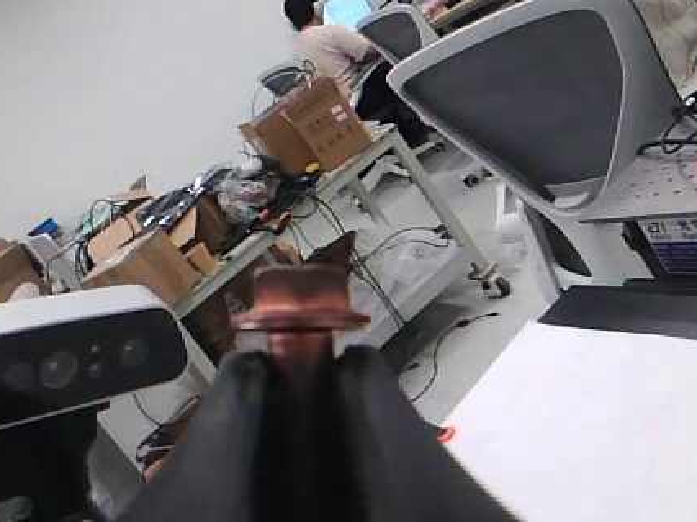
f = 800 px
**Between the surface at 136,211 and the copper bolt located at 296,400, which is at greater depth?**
The more distant is the surface at 136,211.

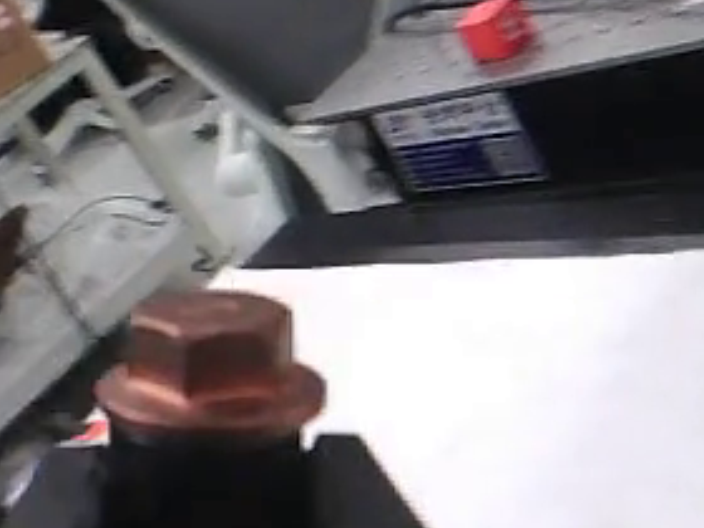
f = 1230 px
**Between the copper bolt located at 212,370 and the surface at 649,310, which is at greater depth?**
The more distant is the surface at 649,310.

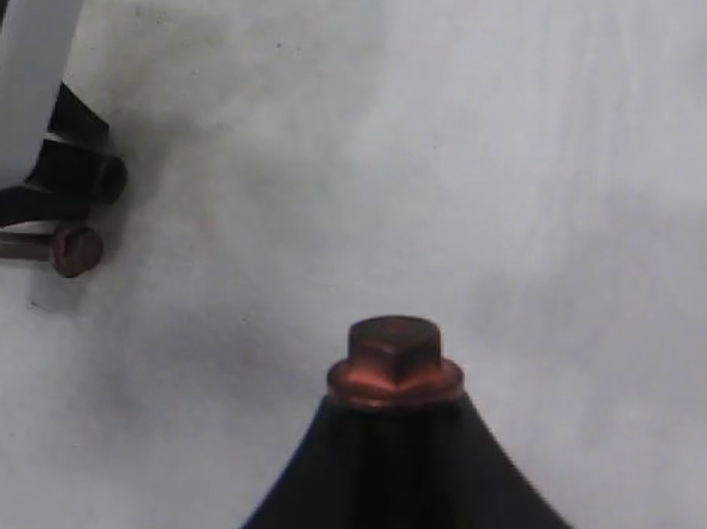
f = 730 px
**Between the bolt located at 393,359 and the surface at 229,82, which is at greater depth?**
The more distant is the surface at 229,82.

